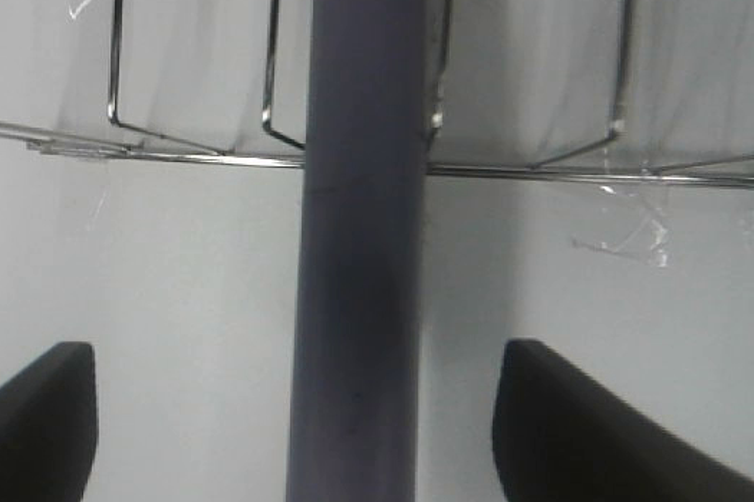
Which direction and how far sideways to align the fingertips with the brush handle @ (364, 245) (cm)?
Right by 1.7 cm.
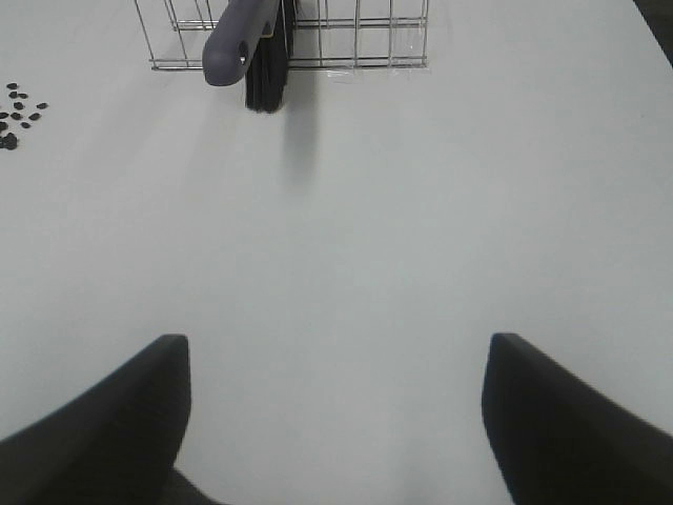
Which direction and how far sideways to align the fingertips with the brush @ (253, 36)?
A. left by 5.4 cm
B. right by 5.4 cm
A.
